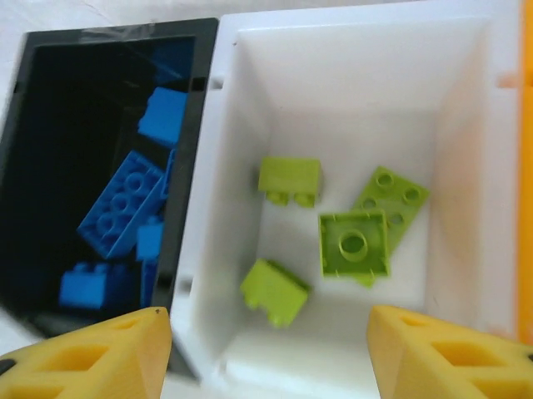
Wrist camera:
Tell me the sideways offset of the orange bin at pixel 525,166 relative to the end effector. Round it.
right by 0.09 metres

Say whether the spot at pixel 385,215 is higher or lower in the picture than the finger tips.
higher

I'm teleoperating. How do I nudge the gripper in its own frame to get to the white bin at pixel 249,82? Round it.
left by 0.01 metres / up by 0.05 metres / forward by 0.11 metres

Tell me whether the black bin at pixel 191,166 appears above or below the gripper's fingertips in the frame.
above

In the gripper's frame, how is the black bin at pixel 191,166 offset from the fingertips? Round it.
left by 0.03 metres / up by 0.02 metres / forward by 0.07 metres

